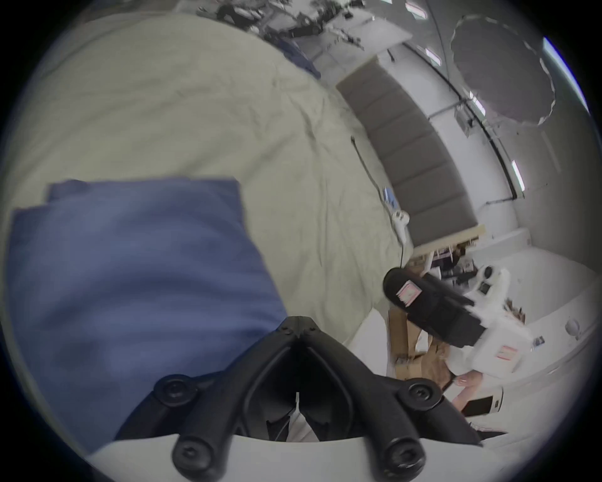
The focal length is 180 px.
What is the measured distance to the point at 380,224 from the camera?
468 mm

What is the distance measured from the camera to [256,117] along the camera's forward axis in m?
0.233

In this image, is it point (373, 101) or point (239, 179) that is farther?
point (373, 101)

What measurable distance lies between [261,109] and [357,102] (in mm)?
898

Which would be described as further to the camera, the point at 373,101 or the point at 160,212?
the point at 373,101

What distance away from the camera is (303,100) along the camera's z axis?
0.388m

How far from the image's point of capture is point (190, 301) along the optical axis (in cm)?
10.9

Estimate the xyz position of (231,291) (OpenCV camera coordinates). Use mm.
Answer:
(-57, 40, 135)

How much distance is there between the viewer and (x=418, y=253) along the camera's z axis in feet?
2.436

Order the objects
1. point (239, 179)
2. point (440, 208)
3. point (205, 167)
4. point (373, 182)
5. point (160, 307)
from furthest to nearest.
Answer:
1. point (440, 208)
2. point (373, 182)
3. point (239, 179)
4. point (205, 167)
5. point (160, 307)

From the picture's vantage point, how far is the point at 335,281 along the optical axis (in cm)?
25.0

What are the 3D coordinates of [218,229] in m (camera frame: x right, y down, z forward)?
(-0.070, -0.010, 0.140)

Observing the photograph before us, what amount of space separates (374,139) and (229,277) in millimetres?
977

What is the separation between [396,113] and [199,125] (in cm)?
95.7

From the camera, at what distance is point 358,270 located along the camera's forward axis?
0.997 feet

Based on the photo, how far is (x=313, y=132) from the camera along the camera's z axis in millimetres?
350

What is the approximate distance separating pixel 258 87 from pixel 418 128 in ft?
2.584

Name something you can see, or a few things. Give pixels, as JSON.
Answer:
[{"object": "folded shirt", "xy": [131, 278]}]
